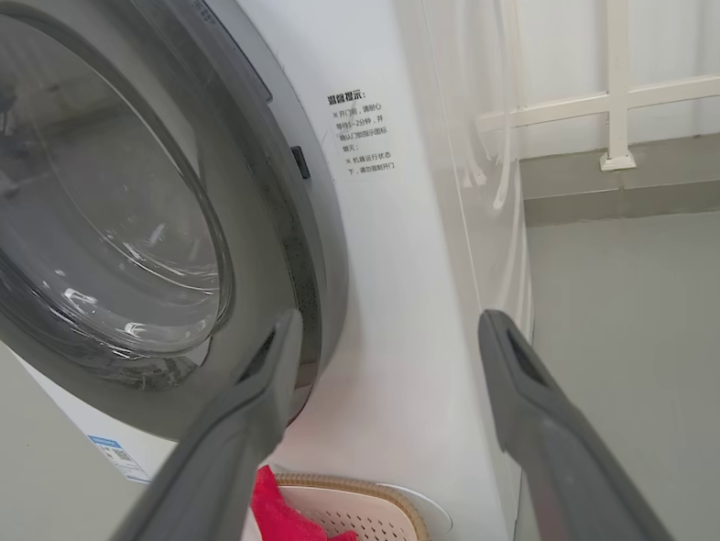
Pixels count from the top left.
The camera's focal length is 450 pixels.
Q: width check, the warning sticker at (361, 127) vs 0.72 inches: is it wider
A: Yes.
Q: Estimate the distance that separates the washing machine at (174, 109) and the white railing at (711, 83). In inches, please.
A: 40.1 inches.
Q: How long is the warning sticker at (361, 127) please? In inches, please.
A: 1.9 inches.
